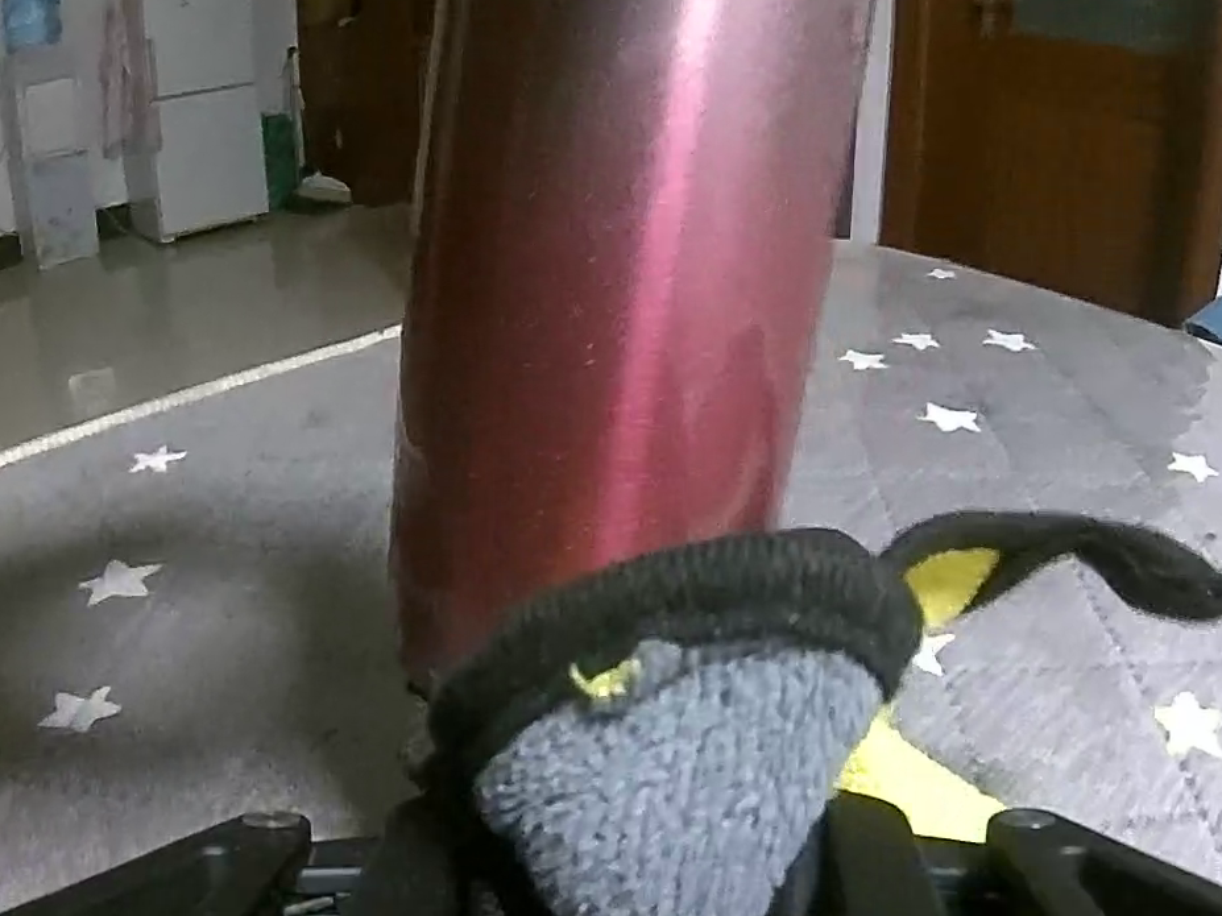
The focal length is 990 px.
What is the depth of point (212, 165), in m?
3.307
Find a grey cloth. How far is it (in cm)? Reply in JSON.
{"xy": [655, 811], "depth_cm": 8.0}
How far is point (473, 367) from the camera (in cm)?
13.5
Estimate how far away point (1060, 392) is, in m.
0.407
